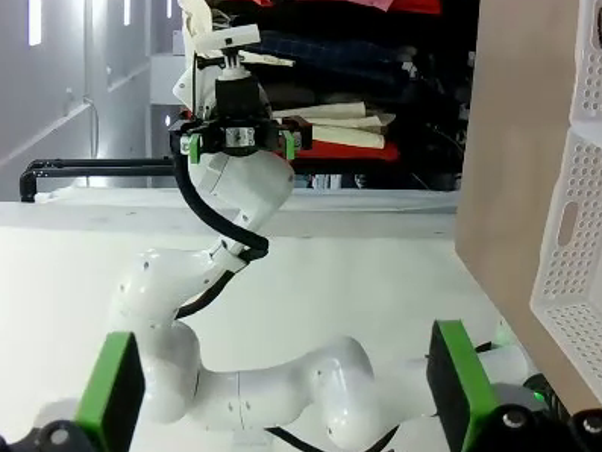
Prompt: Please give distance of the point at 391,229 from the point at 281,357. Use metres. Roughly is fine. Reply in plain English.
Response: Somewhere around 0.6 m.

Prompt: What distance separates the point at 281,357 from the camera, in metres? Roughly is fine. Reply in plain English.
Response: It's roughly 2.1 m from the lens.

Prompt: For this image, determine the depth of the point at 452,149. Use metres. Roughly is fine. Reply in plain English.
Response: Somewhere near 2.7 m.

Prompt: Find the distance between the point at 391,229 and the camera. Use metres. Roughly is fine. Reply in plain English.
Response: Roughly 2.0 m from the viewpoint.

